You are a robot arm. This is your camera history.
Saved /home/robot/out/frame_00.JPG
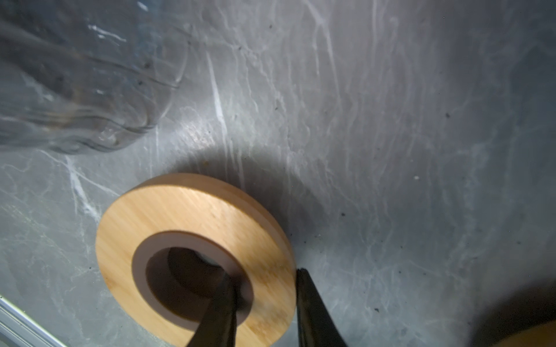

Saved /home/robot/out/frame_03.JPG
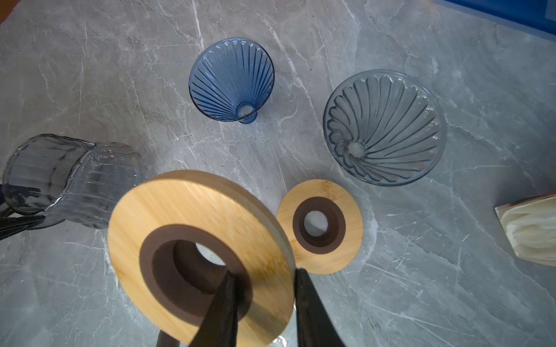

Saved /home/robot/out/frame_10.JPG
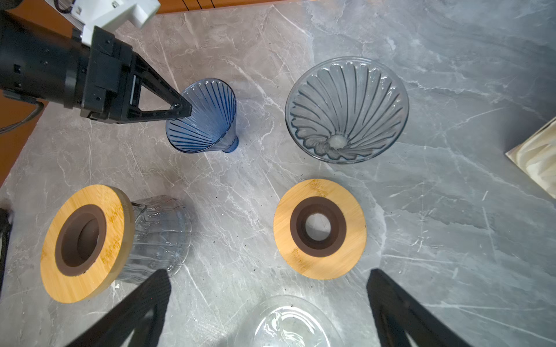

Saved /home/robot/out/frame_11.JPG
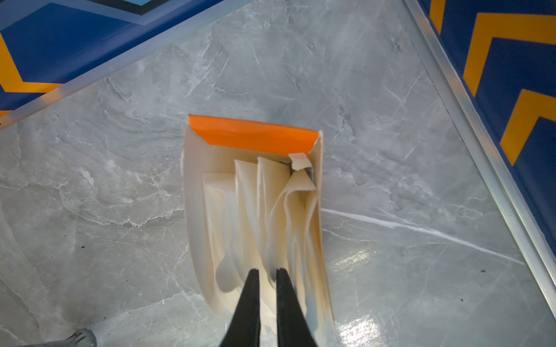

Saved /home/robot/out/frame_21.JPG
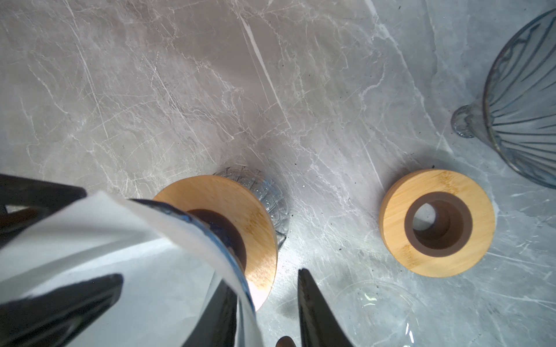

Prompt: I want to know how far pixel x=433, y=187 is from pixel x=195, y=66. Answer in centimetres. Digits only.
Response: 28.5

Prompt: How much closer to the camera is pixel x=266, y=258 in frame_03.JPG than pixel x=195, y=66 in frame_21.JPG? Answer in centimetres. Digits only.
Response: 15.3

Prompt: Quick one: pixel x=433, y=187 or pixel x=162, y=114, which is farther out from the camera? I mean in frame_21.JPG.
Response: pixel x=162, y=114

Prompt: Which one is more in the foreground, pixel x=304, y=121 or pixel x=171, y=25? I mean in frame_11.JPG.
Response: pixel x=304, y=121

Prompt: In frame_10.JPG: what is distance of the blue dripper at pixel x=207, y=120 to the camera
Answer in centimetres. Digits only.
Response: 28.1

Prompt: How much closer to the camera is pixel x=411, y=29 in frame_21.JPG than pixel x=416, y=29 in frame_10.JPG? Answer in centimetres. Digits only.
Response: 7.8

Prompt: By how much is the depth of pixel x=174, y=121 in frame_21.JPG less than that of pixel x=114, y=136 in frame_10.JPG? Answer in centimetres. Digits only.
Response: 13.4

